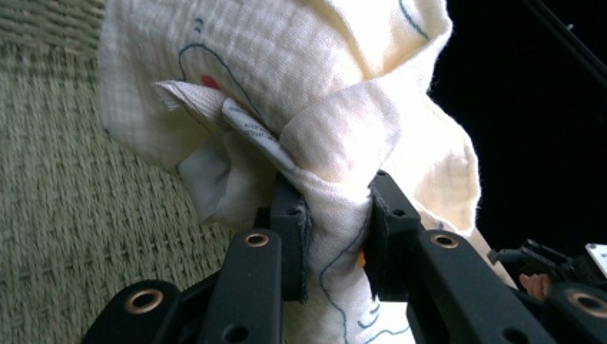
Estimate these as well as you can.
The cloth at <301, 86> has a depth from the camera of 8.5 cm.
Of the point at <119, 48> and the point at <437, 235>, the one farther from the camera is the point at <119, 48>.
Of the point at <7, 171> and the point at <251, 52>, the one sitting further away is the point at <7, 171>.
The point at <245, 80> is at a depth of 8.9 cm.
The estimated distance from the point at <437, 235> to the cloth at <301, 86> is 5.2 cm.
